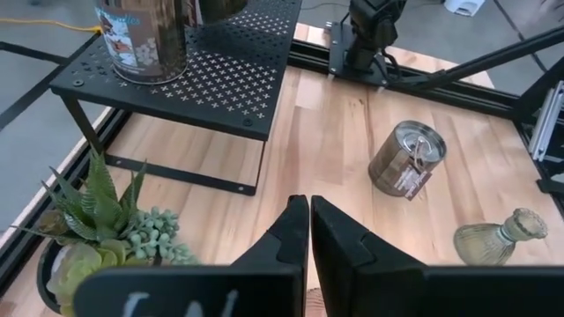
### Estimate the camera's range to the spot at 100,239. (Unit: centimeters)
About 24.5cm from the camera.

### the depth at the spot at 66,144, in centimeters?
134.3cm from the camera.

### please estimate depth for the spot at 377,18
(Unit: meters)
0.486m, roughly.

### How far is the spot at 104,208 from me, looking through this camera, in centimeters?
Looks like 23.5cm.

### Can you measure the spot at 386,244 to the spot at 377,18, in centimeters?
Close to 51.3cm.

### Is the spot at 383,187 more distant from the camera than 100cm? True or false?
false

